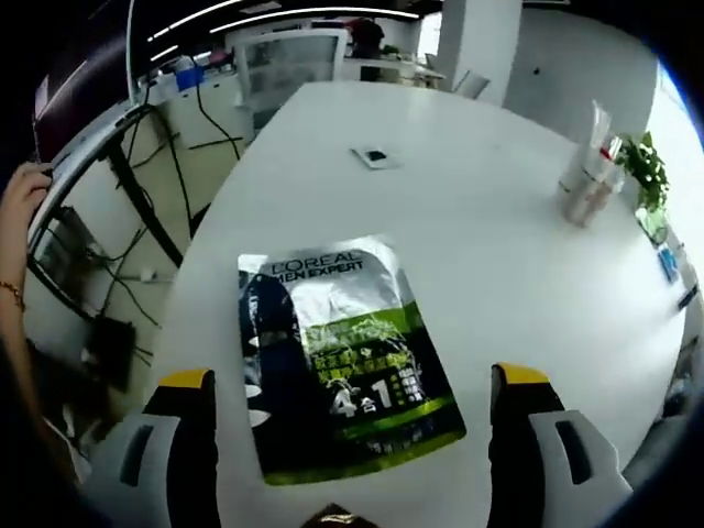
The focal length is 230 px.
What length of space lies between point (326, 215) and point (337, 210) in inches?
0.45

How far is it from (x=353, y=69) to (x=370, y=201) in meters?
2.12

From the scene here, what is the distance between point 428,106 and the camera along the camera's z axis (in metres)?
0.50

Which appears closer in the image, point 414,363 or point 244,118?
point 414,363

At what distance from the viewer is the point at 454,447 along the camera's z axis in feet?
0.32

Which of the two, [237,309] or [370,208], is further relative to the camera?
[370,208]

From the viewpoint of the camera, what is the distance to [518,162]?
1.110ft

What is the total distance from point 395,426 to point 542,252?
0.23 m

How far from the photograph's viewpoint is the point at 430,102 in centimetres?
53.6

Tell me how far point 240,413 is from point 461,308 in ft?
0.54

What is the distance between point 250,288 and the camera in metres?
0.15

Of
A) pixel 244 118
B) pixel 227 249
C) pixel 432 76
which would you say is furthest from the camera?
pixel 432 76

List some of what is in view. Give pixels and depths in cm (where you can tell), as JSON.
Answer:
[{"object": "red-capped spray bottle", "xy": [586, 183]}, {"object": "potted plant", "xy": [644, 176]}, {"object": "white table", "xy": [462, 241], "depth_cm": 19.5}]

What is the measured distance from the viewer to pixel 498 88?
176.0cm

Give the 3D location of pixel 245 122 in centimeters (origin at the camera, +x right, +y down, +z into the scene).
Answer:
(-50.2, -64.2, 83.4)

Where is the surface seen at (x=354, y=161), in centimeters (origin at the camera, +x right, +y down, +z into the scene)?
(-0.2, -12.7, 26.9)

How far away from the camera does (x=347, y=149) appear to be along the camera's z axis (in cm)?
29.1

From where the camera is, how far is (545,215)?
0.788ft
